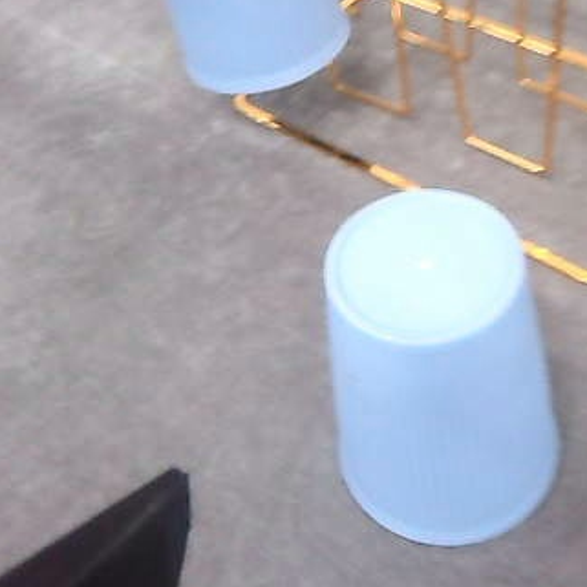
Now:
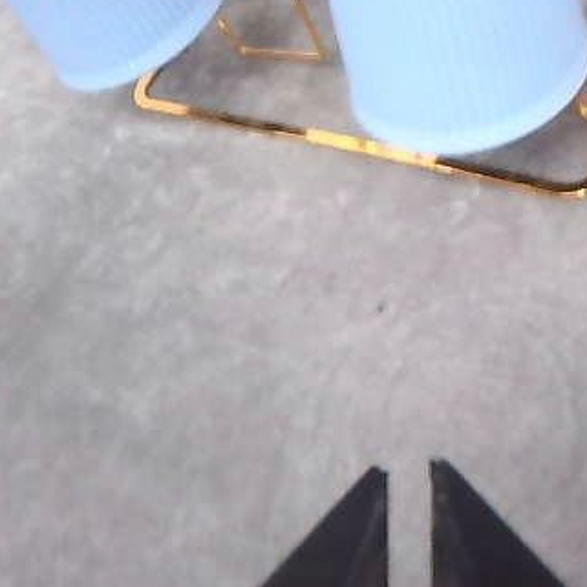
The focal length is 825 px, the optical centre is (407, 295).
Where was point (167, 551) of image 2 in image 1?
[200, 481]
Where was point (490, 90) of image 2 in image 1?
moved
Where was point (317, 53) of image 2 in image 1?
[402, 108]
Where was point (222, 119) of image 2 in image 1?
[308, 140]
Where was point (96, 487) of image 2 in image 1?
[147, 416]
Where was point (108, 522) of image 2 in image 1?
[153, 446]
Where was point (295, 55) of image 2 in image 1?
[382, 104]
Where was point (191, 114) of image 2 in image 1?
[282, 128]
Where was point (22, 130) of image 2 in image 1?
[130, 99]
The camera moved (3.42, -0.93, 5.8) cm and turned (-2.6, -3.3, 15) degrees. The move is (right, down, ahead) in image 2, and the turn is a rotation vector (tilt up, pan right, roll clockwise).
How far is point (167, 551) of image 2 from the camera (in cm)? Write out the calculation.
Same point in image 1: (200, 481)
Lens distortion: small
Corrected for the turn = (200, 481) rotated by (2.6, 3.3, -15) degrees = (300, 481)
Shift in x = 300 − 167 = 133 px
Pixels from centre = 300 − 407 = -107 px
Depth = (focal length × move right − pixels from centre × move ahead) ÷ shift = (825 × 3.42 − (-107) × 5.8) ÷ 133 = (2821.5 − (-620.6)) ÷ 133 = 3442.1 ÷ 133 = 25.9 cm
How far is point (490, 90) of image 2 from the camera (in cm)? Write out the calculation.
Same point in image 1: it moved, so can't triangulate
Depth ≈ 24.2 cm
